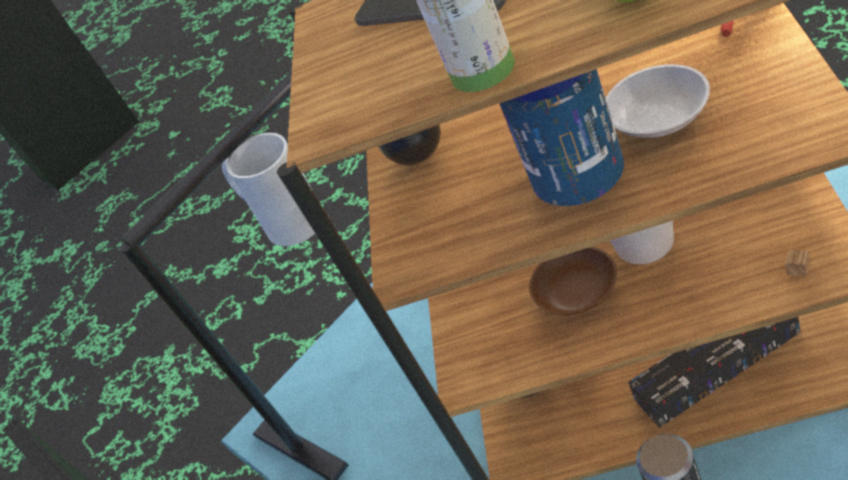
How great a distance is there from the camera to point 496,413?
3.767 feet

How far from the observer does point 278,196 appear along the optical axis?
101.8 cm

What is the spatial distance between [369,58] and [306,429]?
2.032 ft

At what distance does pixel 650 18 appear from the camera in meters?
0.692

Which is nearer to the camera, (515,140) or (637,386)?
(515,140)

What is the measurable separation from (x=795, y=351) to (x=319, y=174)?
6.345 feet

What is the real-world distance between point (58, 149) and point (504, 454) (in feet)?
8.656

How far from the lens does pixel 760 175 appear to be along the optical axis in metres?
0.784

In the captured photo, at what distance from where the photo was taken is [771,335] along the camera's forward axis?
3.443ft

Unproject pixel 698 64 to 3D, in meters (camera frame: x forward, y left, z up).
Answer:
(0.912, -0.266, 0.170)

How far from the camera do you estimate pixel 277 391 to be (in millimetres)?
1321

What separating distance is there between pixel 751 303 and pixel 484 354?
272 mm

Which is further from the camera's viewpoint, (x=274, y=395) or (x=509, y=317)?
(x=274, y=395)

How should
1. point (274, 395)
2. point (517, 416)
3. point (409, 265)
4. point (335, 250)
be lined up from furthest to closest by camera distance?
point (274, 395) → point (517, 416) → point (409, 265) → point (335, 250)

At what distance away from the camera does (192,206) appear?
2.950 metres

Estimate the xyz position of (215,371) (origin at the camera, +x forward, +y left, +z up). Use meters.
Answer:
(2.390, 0.530, -0.334)

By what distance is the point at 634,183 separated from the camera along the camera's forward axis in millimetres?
832
